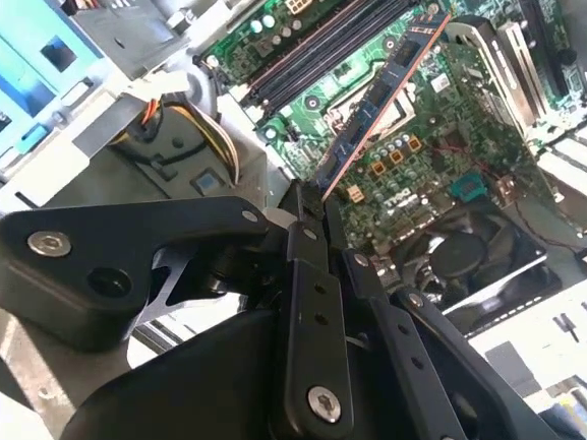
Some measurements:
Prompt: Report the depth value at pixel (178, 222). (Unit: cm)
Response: Approx. 9.4 cm

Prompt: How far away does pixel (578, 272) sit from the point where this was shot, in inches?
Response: Approx. 9.9 in

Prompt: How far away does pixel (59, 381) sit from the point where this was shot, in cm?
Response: Approx. 6.1 cm

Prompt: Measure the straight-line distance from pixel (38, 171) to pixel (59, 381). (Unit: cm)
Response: Approx. 17.1 cm

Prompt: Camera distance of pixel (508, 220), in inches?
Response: Approx. 11.4 in

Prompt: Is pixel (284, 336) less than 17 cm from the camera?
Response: Yes

